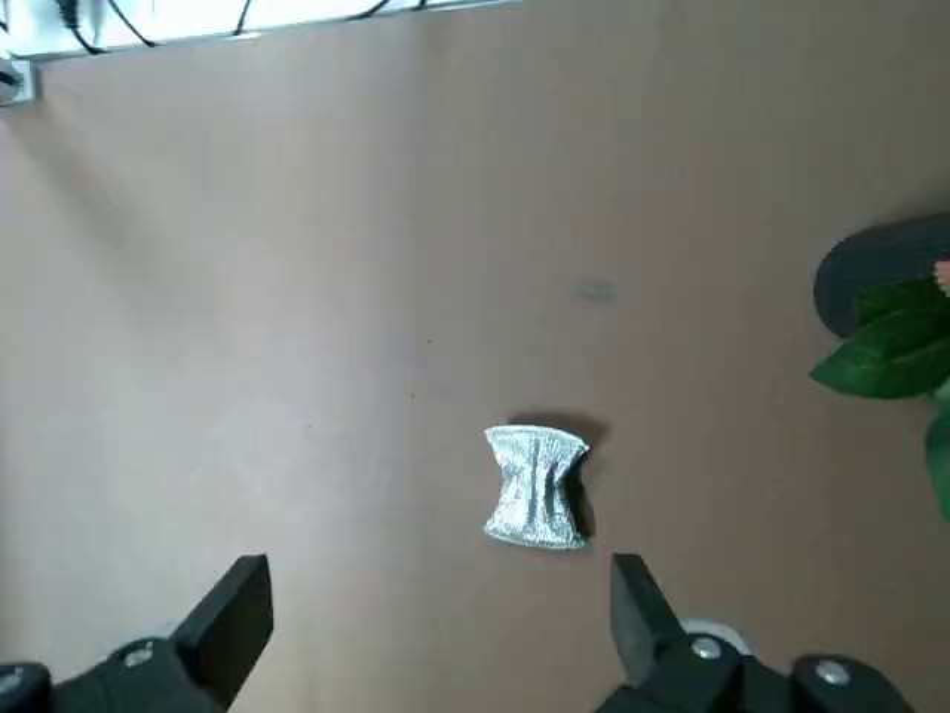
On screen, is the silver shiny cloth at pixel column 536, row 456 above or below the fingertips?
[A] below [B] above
[B] above

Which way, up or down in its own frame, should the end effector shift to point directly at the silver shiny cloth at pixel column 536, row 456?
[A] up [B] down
[B] down

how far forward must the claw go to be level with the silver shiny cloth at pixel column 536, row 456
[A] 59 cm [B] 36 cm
[B] 36 cm

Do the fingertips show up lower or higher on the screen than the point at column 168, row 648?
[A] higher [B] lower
[A] higher

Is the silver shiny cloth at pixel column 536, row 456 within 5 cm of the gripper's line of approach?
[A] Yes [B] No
[B] No

